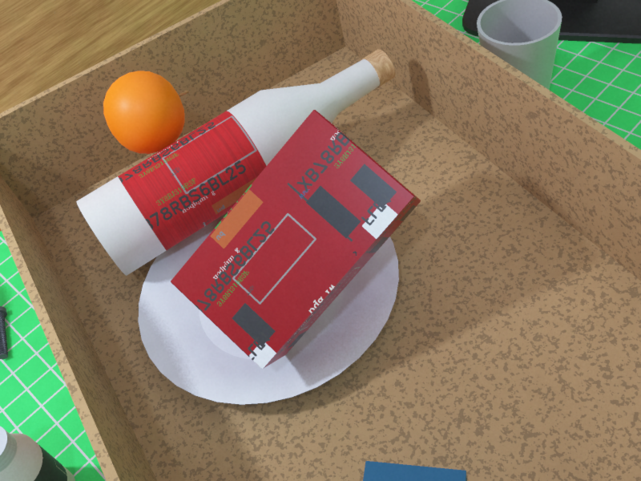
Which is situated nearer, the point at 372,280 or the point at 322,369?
the point at 322,369

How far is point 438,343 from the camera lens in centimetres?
56.8

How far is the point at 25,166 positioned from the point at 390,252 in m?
0.37

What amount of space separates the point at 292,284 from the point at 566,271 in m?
0.23

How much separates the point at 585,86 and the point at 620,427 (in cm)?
35.9

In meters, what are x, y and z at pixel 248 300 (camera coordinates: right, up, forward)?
(-0.051, -0.042, 0.522)

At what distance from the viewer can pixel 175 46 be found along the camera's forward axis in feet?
2.36

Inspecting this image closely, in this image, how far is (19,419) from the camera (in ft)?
1.98

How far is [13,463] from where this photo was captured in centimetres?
49.2

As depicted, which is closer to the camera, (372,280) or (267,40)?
(372,280)

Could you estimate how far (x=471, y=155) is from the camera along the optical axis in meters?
0.69

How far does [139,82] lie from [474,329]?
1.117 feet

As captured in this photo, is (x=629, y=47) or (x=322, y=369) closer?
(x=322, y=369)

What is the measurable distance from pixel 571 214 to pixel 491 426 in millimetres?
194

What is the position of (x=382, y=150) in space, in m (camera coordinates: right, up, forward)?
(0.060, 0.088, 0.715)

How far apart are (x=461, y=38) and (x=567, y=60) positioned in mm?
192

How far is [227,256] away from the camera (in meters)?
0.53

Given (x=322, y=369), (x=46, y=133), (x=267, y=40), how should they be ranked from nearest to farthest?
(x=322, y=369)
(x=46, y=133)
(x=267, y=40)

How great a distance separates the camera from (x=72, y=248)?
71.3 cm

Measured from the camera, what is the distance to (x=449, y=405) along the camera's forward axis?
1.751 feet

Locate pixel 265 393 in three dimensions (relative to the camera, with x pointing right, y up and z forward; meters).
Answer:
(-0.041, -0.114, 0.549)

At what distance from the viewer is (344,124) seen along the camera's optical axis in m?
0.75

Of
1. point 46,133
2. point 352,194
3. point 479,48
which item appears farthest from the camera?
point 46,133
